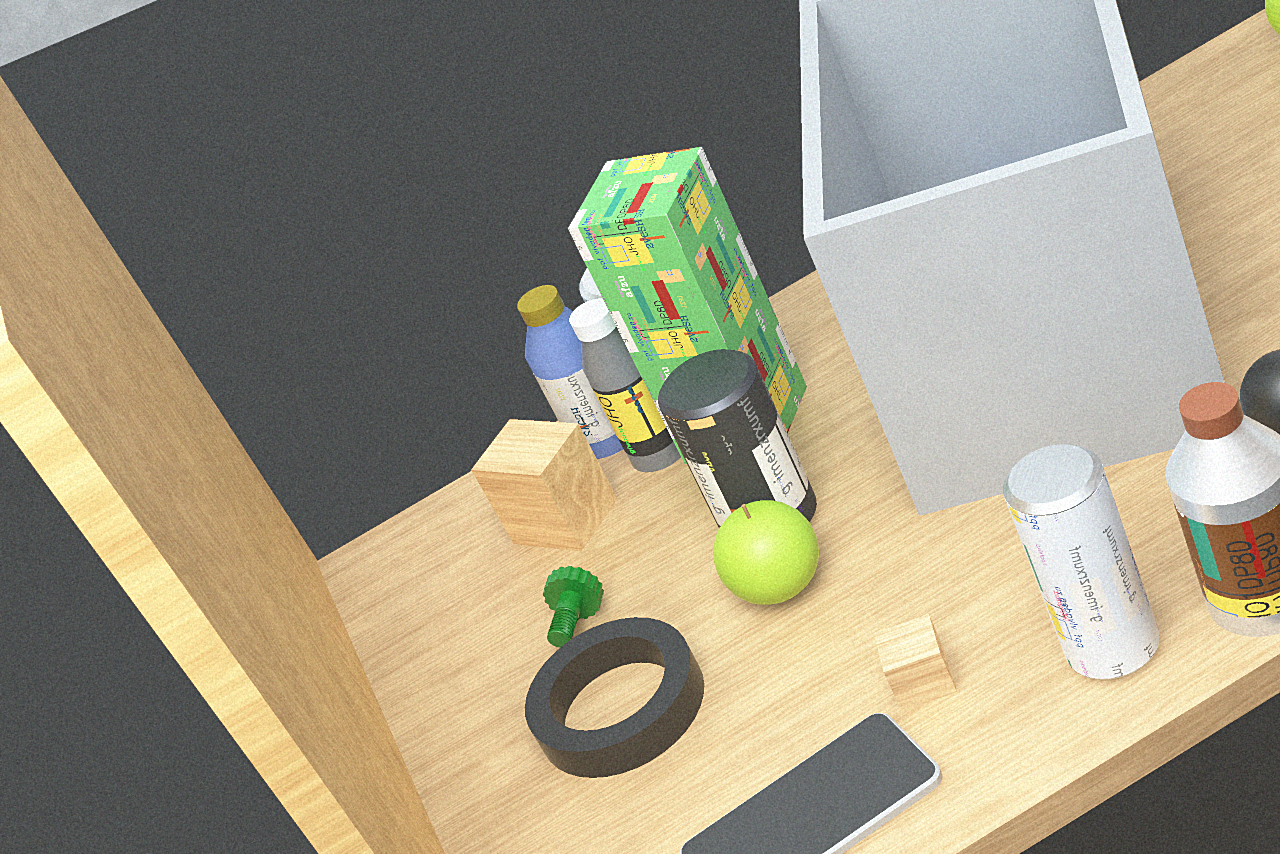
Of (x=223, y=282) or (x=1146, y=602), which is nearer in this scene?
(x=1146, y=602)

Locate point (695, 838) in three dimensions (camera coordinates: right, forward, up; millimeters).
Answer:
(31, 1150, -229)

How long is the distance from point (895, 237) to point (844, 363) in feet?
0.95

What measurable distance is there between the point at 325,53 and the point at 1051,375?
2.90m

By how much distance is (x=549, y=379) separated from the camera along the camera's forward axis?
1441mm

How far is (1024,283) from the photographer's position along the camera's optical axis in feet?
3.89

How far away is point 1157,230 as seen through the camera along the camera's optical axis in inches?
45.68

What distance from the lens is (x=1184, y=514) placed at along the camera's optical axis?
1.08 metres

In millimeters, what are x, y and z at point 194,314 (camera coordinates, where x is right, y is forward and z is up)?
(-710, 3290, 179)

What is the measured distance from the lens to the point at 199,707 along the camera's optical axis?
8.145 ft

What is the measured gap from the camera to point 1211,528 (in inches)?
42.30

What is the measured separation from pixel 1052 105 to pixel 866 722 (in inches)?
19.73

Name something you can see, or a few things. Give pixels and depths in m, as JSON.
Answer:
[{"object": "block", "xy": [545, 484], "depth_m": 1.371}, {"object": "bottle", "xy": [1229, 508], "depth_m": 1.060}]

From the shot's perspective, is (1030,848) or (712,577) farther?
(1030,848)

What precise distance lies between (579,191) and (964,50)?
172.3 cm

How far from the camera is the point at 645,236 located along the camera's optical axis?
130.2cm

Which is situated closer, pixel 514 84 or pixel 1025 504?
pixel 1025 504

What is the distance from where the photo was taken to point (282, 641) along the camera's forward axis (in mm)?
1051
